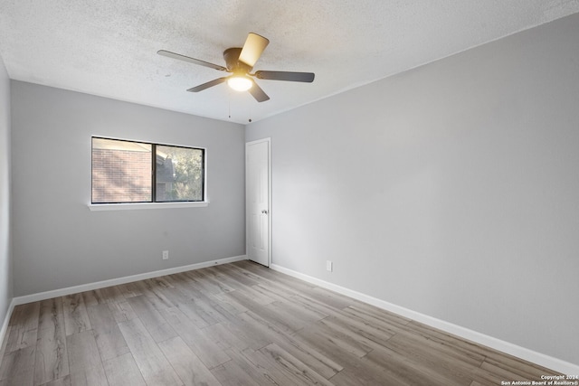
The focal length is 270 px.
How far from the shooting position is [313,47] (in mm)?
2389

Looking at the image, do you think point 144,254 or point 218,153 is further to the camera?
point 218,153

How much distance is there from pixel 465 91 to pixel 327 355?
2592 mm

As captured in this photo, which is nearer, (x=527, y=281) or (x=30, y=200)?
(x=527, y=281)

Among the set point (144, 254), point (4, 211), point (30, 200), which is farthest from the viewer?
point (144, 254)

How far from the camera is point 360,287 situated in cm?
329

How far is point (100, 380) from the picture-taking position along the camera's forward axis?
76.4 inches

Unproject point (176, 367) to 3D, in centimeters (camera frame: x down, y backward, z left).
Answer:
(134, -208, 86)

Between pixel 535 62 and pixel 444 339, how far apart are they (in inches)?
94.7

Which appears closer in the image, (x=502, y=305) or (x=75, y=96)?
(x=502, y=305)

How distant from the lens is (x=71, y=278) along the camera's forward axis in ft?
11.3

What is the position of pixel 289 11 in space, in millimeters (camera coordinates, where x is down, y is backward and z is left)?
(-1271, -1897, -3)

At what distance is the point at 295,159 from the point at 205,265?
236cm

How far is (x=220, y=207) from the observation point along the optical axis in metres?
4.83

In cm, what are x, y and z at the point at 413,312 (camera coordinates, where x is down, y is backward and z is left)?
(123, -280, -129)

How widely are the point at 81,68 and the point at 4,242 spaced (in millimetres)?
1888

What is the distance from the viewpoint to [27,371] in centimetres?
204

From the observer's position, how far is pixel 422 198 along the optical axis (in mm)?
2744

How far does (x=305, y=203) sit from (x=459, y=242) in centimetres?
202

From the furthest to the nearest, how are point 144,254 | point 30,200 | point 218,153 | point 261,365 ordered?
point 218,153, point 144,254, point 30,200, point 261,365

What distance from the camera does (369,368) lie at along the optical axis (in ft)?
6.82

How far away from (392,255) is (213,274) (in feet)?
8.87

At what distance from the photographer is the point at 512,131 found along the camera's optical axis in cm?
220
